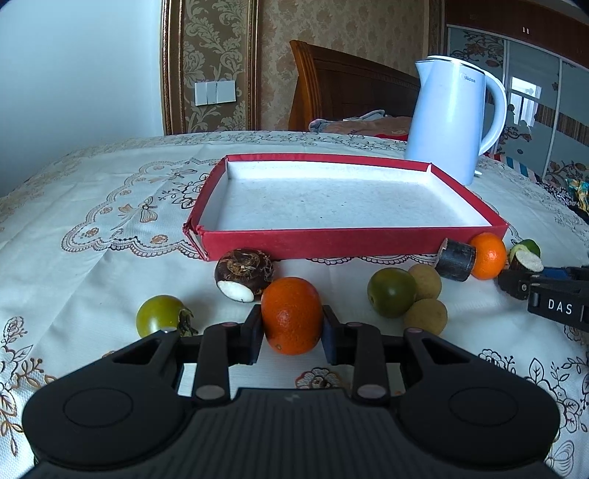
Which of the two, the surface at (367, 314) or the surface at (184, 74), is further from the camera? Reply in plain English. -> The surface at (184, 74), it's more distant.
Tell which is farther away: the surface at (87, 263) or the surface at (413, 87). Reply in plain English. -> I think the surface at (413, 87).
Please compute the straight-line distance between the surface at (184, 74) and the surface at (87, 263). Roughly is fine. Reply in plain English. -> Roughly 877 mm.
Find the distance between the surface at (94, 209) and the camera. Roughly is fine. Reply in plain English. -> That's 304 mm.
